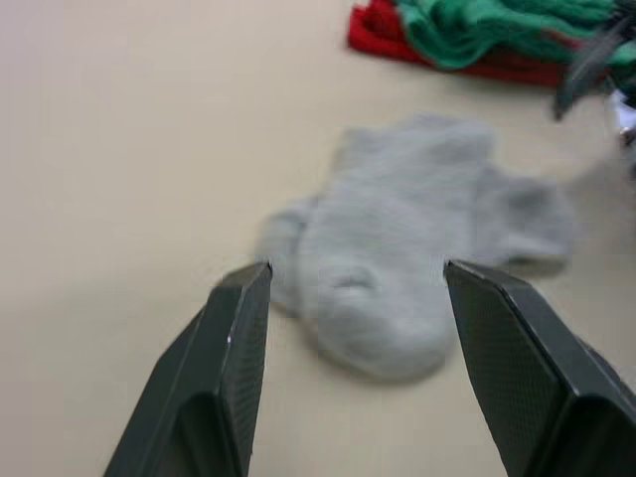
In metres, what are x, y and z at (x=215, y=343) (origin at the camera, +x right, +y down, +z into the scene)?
(-0.017, 0.017, 0.064)

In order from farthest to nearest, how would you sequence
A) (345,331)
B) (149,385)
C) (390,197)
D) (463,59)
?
(463,59) > (390,197) > (345,331) > (149,385)

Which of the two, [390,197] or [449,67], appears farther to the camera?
[449,67]

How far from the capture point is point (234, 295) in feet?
0.24

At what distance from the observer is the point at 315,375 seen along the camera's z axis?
157 mm

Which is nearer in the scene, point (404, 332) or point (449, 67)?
point (404, 332)

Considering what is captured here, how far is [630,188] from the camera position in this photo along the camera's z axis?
0.28 metres

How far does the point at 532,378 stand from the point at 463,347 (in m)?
0.03

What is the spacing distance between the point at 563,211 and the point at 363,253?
0.482ft

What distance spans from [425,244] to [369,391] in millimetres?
91

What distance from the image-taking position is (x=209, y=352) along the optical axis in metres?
0.06

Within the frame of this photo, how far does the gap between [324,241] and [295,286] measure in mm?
32

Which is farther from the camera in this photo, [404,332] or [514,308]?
[404,332]

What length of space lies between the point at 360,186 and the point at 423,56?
17.1 centimetres

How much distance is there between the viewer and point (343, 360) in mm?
164

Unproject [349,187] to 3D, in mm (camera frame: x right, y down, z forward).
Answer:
(19, -31, 237)

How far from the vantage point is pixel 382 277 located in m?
0.19

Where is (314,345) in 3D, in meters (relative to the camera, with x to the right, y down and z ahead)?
(-0.002, 0.046, 0.168)

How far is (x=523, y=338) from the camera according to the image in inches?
2.52

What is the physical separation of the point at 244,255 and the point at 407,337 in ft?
0.28

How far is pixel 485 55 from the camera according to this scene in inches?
13.07

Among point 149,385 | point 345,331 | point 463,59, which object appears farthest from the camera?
point 463,59

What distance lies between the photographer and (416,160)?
0.26 meters
